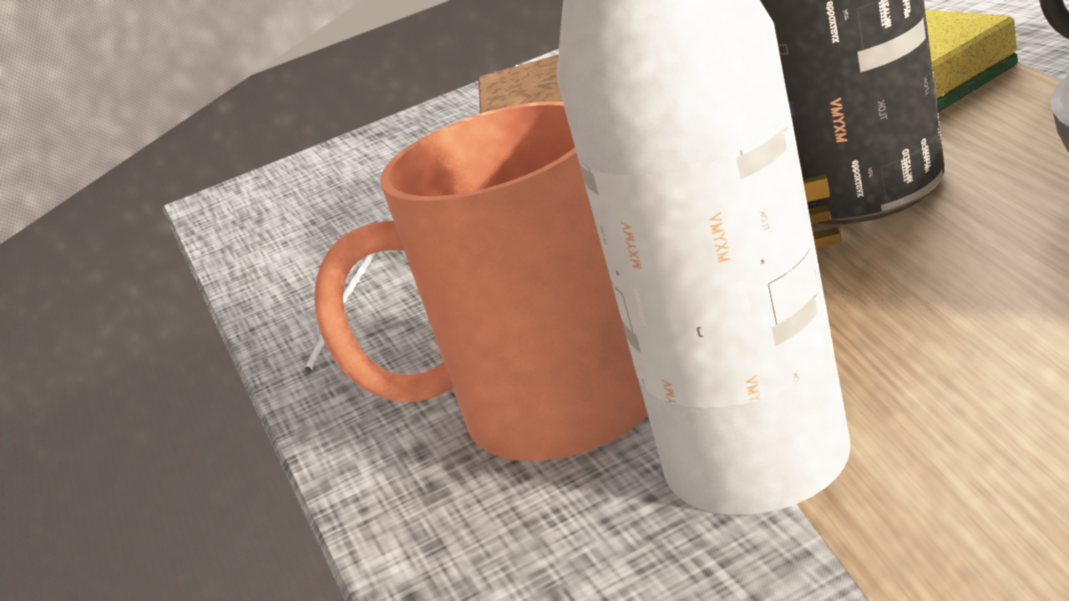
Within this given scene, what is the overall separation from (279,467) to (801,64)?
1873 millimetres

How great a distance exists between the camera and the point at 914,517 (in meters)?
0.352

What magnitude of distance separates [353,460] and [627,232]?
17.2 cm

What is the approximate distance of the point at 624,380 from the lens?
1.383ft

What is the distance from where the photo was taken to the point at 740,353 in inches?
13.61

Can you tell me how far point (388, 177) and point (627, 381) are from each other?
107mm

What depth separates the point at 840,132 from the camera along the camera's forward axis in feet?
1.619

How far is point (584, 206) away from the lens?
39.4 centimetres

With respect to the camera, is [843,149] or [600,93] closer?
[600,93]

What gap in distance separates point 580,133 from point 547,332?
9.0cm

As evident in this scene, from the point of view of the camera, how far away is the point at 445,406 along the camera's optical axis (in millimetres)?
476

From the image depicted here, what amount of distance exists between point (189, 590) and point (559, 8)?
9.879ft

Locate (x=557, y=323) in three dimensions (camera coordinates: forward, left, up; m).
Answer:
(0.402, -0.007, -0.007)

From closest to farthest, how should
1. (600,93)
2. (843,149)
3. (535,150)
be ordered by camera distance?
1. (600,93)
2. (535,150)
3. (843,149)

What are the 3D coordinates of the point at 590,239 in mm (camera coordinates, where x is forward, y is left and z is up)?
(399, -18, 20)

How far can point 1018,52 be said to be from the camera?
63.0cm

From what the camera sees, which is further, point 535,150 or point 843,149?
point 843,149

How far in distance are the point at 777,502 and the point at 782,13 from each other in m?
0.204

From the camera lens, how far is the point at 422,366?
509 mm

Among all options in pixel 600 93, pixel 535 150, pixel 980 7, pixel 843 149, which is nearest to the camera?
pixel 600 93

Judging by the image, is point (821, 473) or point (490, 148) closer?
point (821, 473)

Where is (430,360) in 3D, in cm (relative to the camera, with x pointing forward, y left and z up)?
(51.2, 4.3, -2.5)

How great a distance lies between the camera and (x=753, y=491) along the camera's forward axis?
368 millimetres
